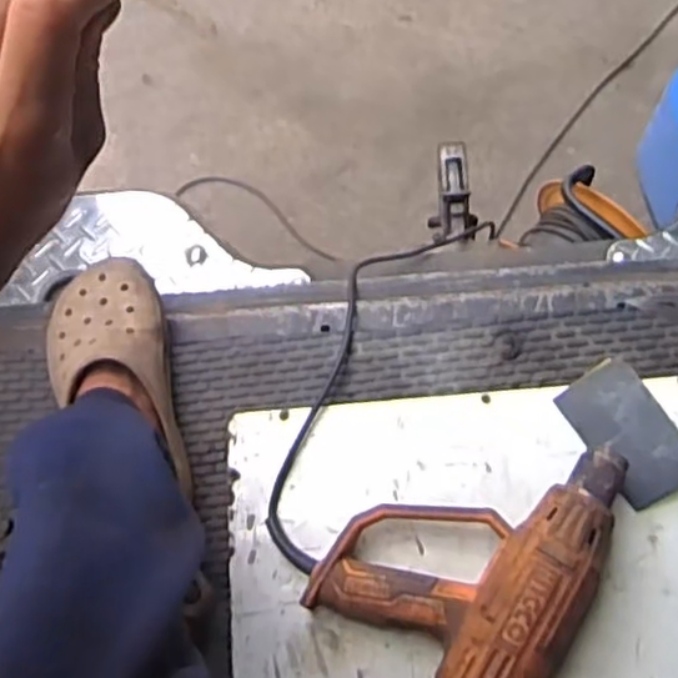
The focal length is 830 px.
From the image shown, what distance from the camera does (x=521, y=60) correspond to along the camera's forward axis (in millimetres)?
1879

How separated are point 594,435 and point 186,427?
0.361 metres

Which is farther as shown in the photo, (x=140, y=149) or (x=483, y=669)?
(x=140, y=149)

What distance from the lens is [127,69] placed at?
6.636 feet

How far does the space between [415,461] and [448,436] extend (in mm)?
37

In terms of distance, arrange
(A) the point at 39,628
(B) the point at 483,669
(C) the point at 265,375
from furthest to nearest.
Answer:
(C) the point at 265,375, (B) the point at 483,669, (A) the point at 39,628

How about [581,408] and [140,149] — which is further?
[140,149]

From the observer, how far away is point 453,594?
65.1 cm

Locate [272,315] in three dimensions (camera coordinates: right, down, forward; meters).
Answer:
(-0.064, -0.023, 0.806)

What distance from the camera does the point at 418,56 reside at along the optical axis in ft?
6.349

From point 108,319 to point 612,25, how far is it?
1677 mm

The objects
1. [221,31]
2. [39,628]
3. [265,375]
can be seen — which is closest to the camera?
[39,628]

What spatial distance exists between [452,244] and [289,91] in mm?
1110

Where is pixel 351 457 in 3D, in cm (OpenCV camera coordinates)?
(1.1, 10.4, 73.7)

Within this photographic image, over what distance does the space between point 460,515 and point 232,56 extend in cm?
163.5

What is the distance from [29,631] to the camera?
1.408 ft

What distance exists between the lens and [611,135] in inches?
71.89

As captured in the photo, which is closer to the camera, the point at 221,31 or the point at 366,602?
the point at 366,602

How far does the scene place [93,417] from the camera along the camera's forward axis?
605 millimetres

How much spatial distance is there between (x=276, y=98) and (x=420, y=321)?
1321 mm

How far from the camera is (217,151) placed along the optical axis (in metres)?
1.904

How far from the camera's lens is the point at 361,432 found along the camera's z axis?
2.432 ft

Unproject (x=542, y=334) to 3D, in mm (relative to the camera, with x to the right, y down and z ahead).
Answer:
(188, -5, 758)
